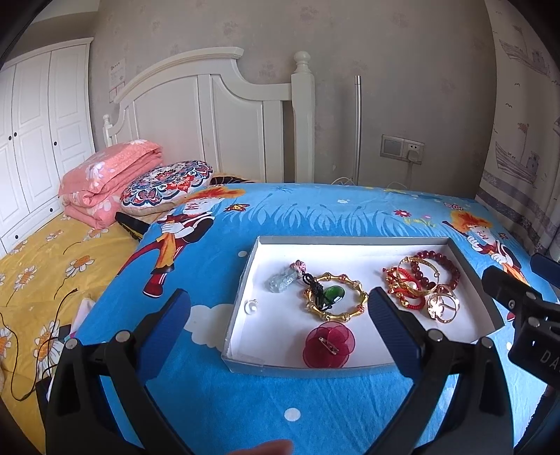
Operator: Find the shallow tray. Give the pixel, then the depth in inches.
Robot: column 350, row 241, 10.7 inches
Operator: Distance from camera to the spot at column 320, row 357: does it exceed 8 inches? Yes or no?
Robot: No
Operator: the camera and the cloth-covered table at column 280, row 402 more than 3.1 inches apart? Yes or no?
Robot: Yes
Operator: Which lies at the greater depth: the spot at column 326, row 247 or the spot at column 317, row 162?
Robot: The spot at column 317, row 162 sits farther back.
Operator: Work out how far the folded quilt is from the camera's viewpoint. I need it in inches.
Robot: The depth is 27.3 inches.
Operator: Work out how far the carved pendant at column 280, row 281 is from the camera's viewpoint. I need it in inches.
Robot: It's about 9.1 inches away.
